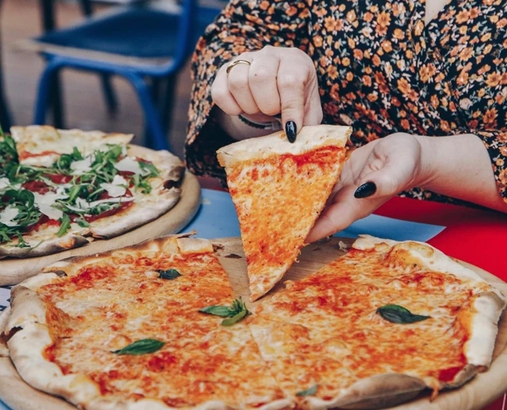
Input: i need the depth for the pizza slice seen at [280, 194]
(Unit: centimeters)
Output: 92.0 centimeters
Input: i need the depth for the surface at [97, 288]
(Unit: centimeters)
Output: 85.3 centimeters
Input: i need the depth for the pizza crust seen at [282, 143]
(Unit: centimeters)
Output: 93.3 centimeters
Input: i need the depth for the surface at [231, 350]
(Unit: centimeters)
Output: 77.8 centimeters
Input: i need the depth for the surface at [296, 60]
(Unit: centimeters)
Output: 91.3 centimeters
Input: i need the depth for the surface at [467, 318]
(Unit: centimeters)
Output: 78.4 centimeters
